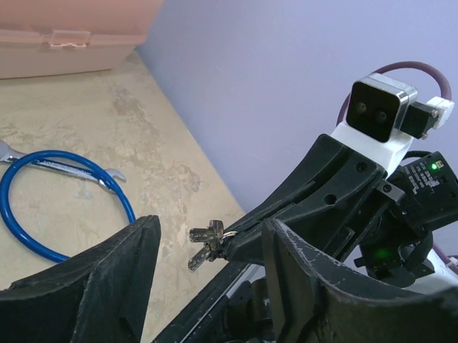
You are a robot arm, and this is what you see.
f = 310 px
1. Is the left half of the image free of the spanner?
No.
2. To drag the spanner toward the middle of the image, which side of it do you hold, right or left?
Right.
